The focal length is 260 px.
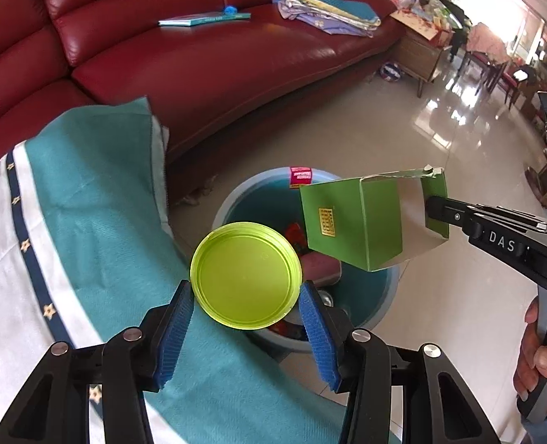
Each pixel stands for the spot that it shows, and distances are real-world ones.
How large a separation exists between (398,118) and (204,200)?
1132 mm

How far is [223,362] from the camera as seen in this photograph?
16.2cm

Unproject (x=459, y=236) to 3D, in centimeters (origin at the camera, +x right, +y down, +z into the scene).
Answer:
(78.9, 5.9, 86.2)

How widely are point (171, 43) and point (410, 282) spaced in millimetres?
1029

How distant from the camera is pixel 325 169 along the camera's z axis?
2.991ft

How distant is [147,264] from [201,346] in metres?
0.081

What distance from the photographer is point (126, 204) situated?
0.222 m

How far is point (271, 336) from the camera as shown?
0.225 m

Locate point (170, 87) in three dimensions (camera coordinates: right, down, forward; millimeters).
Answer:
(-202, -278, 435)

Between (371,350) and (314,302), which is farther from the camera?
(314,302)

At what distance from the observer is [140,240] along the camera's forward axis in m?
0.200

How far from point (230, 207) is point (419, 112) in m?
1.576

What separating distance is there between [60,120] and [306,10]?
911 millimetres

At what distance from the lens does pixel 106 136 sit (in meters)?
0.338

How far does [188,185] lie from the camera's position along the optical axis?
2.028 feet

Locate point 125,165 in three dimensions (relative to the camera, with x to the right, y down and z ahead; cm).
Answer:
(-24.5, -9.7, 36.6)

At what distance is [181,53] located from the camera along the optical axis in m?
0.508

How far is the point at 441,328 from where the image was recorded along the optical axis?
666mm

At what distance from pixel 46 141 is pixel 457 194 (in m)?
1.433

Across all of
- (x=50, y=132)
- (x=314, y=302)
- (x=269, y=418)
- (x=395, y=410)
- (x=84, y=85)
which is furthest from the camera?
(x=395, y=410)

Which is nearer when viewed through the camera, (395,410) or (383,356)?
(383,356)

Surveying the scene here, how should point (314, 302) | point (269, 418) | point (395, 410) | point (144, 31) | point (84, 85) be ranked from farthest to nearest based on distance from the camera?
point (144, 31) → point (395, 410) → point (84, 85) → point (269, 418) → point (314, 302)

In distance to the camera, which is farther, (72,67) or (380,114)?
(380,114)
